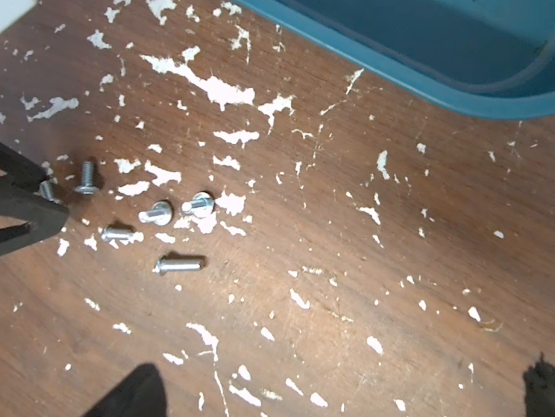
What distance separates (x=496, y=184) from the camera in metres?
0.169

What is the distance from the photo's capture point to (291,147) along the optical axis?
0.657 feet

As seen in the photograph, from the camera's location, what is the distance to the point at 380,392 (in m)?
0.195

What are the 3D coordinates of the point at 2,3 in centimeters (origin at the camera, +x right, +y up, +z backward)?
(-9.3, 6.6, -14.8)

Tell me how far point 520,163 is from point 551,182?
0.015m

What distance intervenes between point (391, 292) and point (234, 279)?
7.9 centimetres

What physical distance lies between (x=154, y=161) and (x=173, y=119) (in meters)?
0.023

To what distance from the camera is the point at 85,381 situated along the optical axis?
252 millimetres

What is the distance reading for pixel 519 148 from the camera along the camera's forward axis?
164 mm

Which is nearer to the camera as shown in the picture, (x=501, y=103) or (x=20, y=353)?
(x=501, y=103)

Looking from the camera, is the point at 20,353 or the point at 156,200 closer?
the point at 156,200

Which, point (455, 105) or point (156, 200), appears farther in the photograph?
point (156, 200)

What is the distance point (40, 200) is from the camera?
215mm

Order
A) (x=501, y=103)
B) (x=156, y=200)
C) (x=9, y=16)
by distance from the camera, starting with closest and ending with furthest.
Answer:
(x=501, y=103) < (x=9, y=16) < (x=156, y=200)

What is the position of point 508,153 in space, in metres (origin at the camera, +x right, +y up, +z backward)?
(0.103, 0.022, -0.166)

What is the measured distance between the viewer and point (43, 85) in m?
0.248

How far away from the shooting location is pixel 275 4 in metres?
0.128

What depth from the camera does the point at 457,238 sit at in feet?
0.579

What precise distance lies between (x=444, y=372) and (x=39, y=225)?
20.4 centimetres

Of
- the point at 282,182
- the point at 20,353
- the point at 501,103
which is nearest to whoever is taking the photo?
the point at 501,103

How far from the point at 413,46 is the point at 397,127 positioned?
35mm

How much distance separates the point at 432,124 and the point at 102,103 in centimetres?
17.7

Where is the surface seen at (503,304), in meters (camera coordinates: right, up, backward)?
(0.101, -0.039, -0.172)
